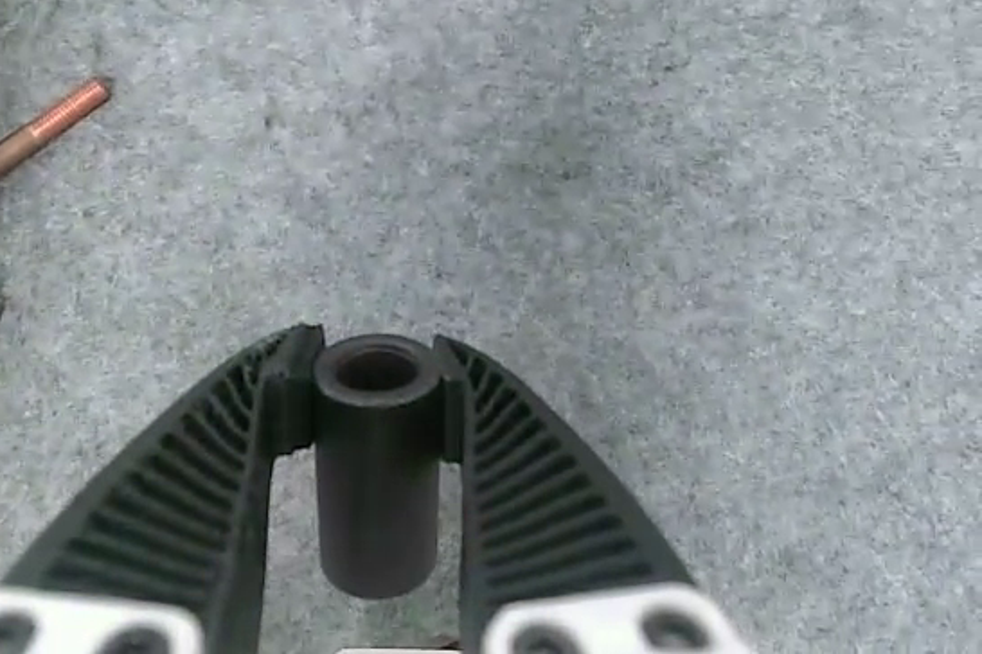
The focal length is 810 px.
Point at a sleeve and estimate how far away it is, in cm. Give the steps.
Position in the image: (376, 494)
Edges: (381, 335), (381, 597)
Apparent span = 597 - 335 = 262 px
True span ≈ 4.3 cm
Distance = focal length * true span / apparent span = 810 * 4.3 / 262 = 13.3 cm
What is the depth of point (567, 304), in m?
0.277
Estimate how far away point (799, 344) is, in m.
0.274
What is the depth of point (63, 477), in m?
0.265
